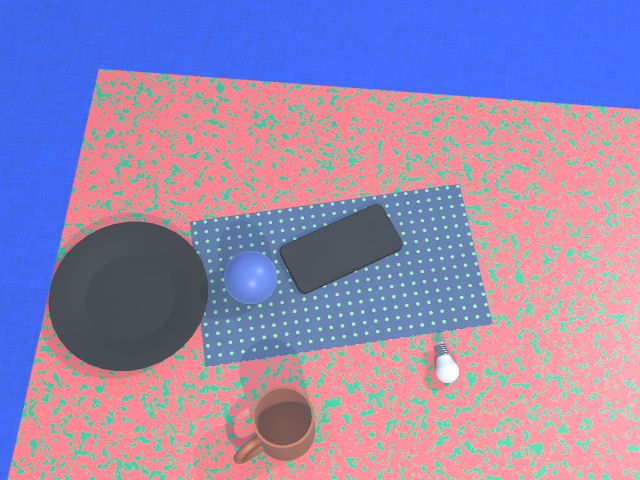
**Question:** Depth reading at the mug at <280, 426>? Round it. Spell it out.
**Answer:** Four feet

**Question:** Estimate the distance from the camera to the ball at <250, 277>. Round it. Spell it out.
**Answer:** Four feet

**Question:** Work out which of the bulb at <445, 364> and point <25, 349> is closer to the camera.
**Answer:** The bulb at <445, 364>

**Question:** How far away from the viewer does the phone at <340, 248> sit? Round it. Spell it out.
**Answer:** Four feet

